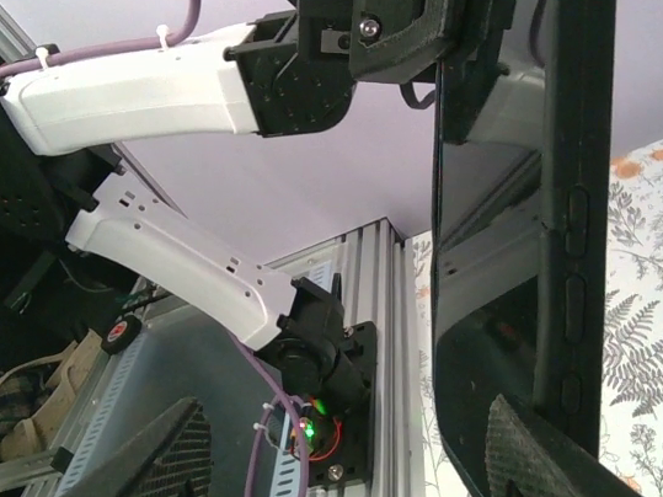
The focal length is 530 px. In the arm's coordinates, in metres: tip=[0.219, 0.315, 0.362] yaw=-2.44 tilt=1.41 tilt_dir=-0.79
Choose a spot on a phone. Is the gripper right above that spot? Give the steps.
Phone: pixel (486, 311)
Spot straight below the gripper: below the picture
Offset right in the picture ≈ 0.027 m
Offset up in the picture ≈ 0.026 m
Picture right, in the arm's axes = (cos(yaw), sin(yaw)) = (cos(-2.44), sin(-2.44)) = (-0.764, -0.645)
Picture up, in the arm's axes = (-sin(yaw), cos(yaw)) = (0.645, -0.764)
Move = offset right × picture right + offset up × picture up = 0.027 × (-0.764, -0.645) + 0.026 × (0.645, -0.764) = (-0.004, -0.037) m
Goal = tip + move = (0.219, 0.315) + (-0.004, -0.037) = (0.215, 0.278) m
Length of the move = √((-0.004)² + (-0.037)²) = 0.037 m
Lined up (within 0.02 m)? 0.037 ≥ 0.02, so no
